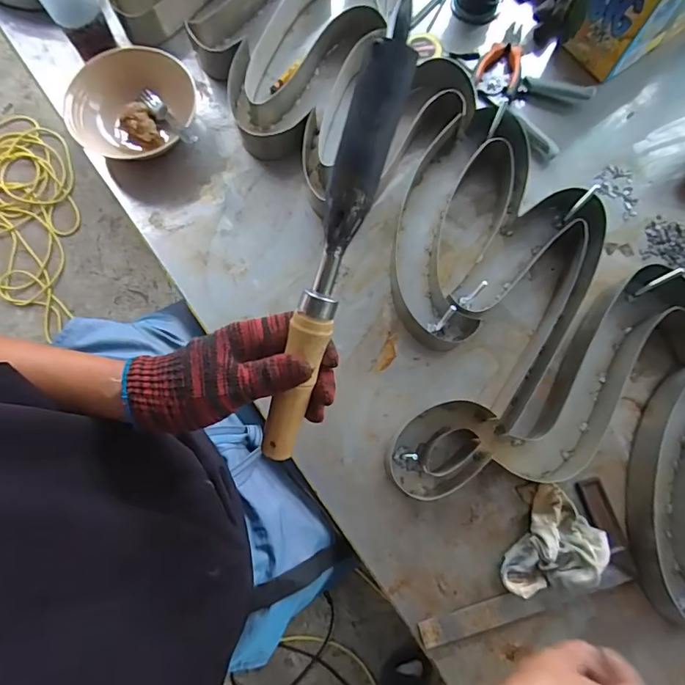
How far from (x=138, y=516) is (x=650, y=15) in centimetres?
79.7

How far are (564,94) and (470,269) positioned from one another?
31.3cm

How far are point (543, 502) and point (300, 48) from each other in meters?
0.713

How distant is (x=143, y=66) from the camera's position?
2.085 feet

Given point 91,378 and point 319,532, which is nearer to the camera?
point 91,378

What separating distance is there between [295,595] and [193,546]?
0.155 metres

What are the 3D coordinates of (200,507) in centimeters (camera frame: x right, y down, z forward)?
(-12.6, 14.6, 41.4)

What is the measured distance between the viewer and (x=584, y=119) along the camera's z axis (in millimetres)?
679

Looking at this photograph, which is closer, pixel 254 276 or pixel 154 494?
pixel 154 494

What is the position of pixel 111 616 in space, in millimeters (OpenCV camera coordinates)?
(-144, 171, 291)

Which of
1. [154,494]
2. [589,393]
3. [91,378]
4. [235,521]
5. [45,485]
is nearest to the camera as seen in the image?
[45,485]

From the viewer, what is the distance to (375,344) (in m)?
0.587

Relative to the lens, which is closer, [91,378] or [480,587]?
[91,378]

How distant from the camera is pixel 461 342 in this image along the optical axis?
0.586 m

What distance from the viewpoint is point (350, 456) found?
557 millimetres

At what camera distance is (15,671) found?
0.228 m

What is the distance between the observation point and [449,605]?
0.516 metres

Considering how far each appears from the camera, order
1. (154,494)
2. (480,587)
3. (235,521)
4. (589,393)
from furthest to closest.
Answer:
(589,393), (480,587), (235,521), (154,494)

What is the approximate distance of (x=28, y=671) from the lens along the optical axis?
23.4 cm

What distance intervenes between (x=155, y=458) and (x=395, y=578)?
0.309 meters

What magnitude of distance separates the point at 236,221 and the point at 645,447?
58.7cm

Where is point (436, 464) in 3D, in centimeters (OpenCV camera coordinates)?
(11.3, 14.6, 55.8)

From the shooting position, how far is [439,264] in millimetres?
610
